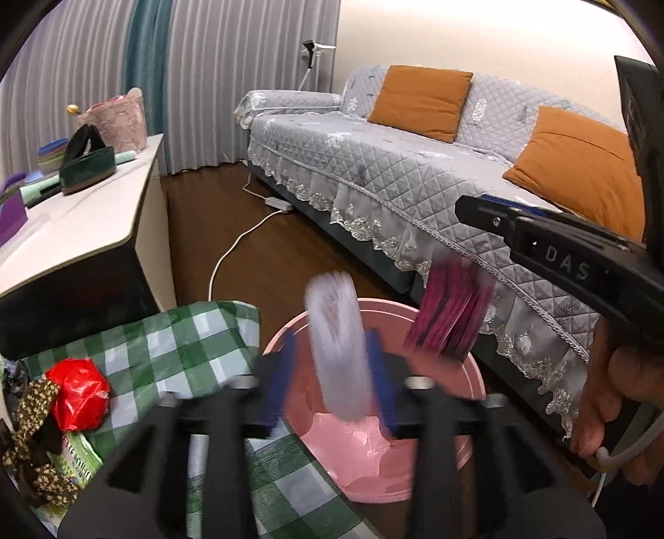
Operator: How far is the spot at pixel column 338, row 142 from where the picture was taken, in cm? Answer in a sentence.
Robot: The spot at pixel column 338, row 142 lies at roughly 69.9 centimetres from the camera.
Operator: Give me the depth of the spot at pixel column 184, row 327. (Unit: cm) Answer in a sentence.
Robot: The spot at pixel column 184, row 327 is at a depth of 22.4 centimetres.
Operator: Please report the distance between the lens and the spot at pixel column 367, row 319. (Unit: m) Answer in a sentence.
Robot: Looking through the camera, the spot at pixel column 367, row 319 is about 0.342 metres away.
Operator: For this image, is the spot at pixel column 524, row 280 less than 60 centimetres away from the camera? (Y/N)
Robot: Y
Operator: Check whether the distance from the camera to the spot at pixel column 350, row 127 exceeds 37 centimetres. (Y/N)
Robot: Y
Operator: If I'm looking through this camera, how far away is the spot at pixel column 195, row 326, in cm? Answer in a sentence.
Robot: The depth of the spot at pixel column 195, row 326 is 22.8 centimetres.
